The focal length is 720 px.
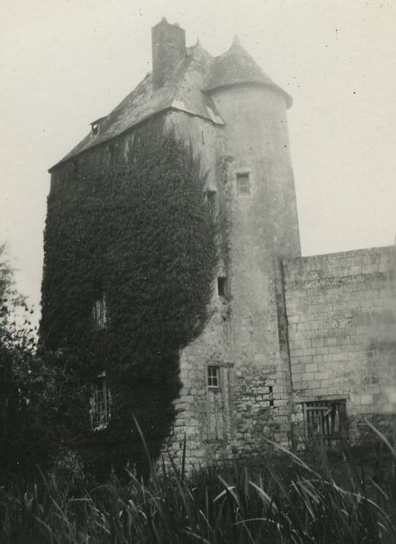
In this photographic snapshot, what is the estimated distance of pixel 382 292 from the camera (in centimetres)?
438

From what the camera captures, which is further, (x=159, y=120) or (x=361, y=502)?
(x=159, y=120)

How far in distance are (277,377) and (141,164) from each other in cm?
752

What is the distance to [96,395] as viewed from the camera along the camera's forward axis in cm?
2180

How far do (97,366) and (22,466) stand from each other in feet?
17.8

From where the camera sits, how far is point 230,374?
2092cm

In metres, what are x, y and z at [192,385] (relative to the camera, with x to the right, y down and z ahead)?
(-0.15, 3.10, 19.81)

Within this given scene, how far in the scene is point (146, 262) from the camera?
20875 millimetres

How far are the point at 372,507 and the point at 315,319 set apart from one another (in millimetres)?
16038

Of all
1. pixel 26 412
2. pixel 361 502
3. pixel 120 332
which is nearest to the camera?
pixel 361 502

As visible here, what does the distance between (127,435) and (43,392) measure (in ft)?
8.59

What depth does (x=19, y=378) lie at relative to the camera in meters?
17.8

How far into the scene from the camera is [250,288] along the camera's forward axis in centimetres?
2162

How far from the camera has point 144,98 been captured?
24.4 metres

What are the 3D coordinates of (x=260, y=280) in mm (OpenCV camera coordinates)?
(1859, 244, 21625)

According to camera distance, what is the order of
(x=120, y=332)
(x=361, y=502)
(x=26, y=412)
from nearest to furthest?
(x=361, y=502) < (x=26, y=412) < (x=120, y=332)

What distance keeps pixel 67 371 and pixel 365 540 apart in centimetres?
1817

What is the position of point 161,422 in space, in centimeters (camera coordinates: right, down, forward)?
(-99, 406, 1952)

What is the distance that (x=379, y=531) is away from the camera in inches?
196

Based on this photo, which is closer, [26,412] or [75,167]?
[26,412]

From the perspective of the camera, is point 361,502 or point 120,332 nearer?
point 361,502

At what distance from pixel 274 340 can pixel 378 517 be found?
16121mm

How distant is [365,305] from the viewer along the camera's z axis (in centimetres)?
1994
